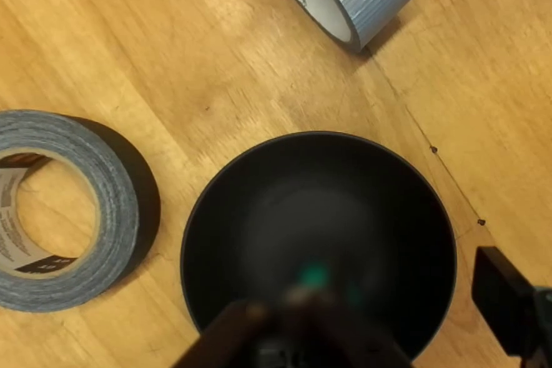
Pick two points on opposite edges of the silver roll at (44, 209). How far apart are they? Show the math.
Physical span ~ 12.7 cm
Edge pixels: (44, 112), (44, 311)
Span in pixels = 311 - 112 = 199 px
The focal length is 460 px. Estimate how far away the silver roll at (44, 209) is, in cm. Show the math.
Depth = focal length * physical span / span in pixels = 460 * 12.7 / 199 = 29.4 cm
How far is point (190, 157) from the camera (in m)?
0.337
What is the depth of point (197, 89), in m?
0.332
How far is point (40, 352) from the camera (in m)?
0.349
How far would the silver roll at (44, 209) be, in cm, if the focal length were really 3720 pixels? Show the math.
Depth = focal length * physical span / span in pixels = 3720 * 12.7 / 199 = 237.4 cm
